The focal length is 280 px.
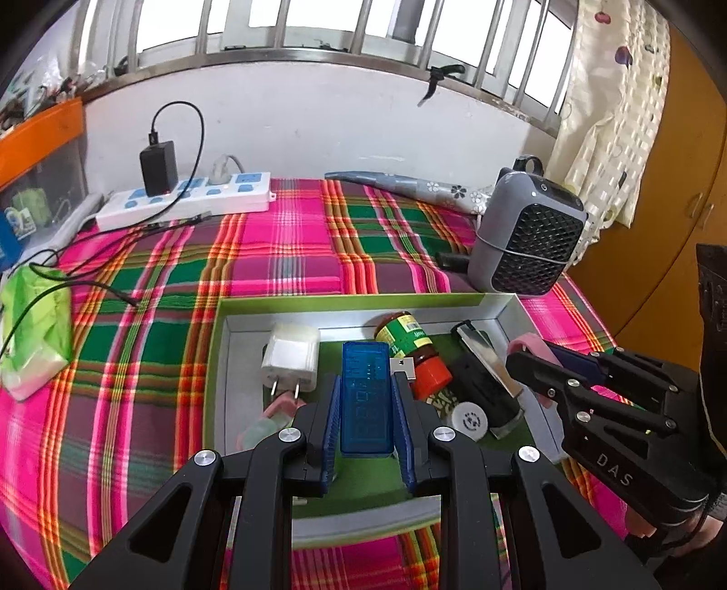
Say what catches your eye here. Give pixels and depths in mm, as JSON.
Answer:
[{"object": "white power strip", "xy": [191, 200], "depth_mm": 270}, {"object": "red-capped bottle", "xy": [410, 350], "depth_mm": 171}, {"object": "white cap", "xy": [470, 420], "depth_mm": 154}, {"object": "grey fan heater", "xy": [526, 241], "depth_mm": 213}, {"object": "green-rimmed box", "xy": [355, 302], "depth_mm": 191}, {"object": "white plug", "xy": [291, 356], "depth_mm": 156}]

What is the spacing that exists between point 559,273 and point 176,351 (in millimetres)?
361

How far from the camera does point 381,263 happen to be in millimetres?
261

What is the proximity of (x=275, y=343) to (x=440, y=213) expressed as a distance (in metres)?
0.328

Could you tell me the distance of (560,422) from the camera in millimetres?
172

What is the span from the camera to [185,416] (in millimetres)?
141

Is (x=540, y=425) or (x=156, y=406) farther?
(x=540, y=425)

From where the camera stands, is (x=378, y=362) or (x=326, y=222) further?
(x=326, y=222)

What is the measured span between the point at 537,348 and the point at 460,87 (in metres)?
0.566

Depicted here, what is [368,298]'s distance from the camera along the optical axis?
0.625 feet

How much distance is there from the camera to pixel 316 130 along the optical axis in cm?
43.4

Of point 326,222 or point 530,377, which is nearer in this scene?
point 530,377

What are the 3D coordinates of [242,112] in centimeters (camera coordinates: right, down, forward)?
(-20.8, -34.1, 36.6)

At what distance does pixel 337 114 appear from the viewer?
422 millimetres

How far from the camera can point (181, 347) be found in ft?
0.562

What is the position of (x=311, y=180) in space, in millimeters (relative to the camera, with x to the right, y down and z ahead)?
(-79, -197, 393)

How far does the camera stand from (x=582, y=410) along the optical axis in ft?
0.314

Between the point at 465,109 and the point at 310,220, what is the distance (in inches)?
17.90
